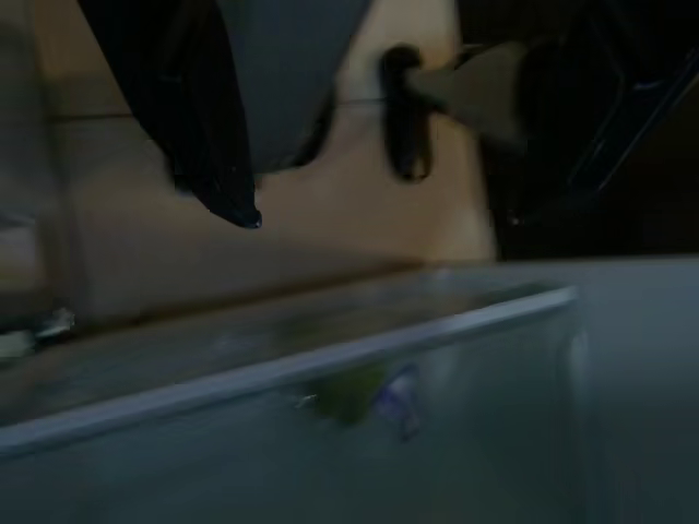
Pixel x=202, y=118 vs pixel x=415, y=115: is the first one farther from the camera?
no
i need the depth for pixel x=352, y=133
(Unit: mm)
662 mm
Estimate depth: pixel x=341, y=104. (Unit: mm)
643 mm
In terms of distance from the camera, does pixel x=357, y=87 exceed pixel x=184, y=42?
yes
